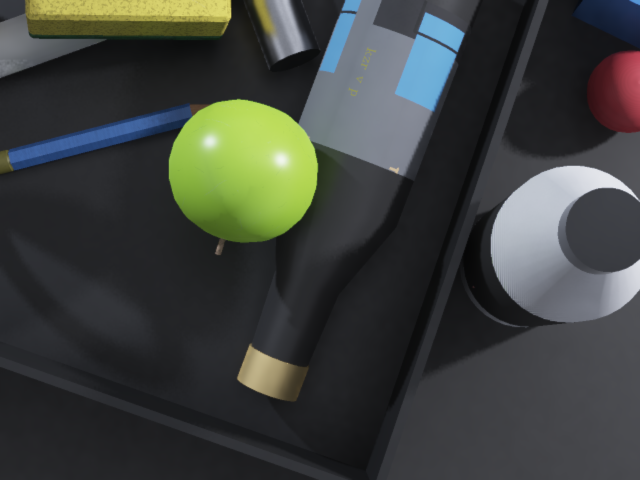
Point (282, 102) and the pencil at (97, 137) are 93 millimeters apart.
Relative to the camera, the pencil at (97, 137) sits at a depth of 551 millimeters.
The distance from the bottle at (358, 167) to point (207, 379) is 134 millimeters.
